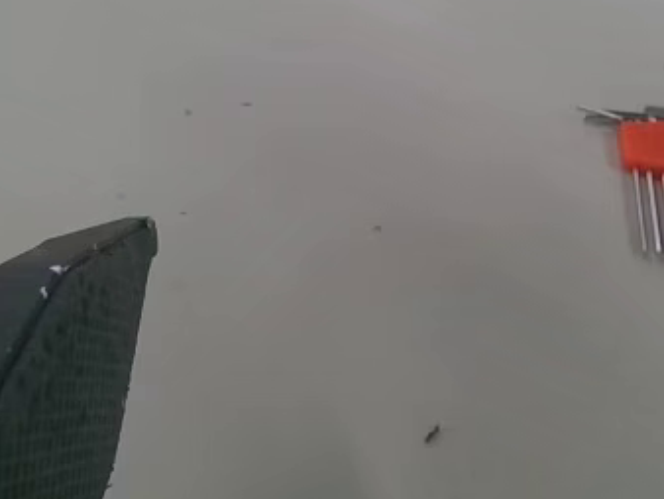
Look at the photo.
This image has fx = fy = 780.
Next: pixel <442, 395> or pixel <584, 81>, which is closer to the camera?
Pixel <442, 395>.
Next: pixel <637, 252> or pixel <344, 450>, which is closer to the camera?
Pixel <344, 450>.
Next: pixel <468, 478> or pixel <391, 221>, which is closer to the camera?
Pixel <468, 478>.
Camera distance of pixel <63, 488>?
Around 73 mm.
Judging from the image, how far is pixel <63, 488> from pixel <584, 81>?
Around 195 mm.
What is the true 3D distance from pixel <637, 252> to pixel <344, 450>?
Around 90 mm.
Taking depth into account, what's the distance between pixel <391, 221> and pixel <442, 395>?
Around 47 mm.
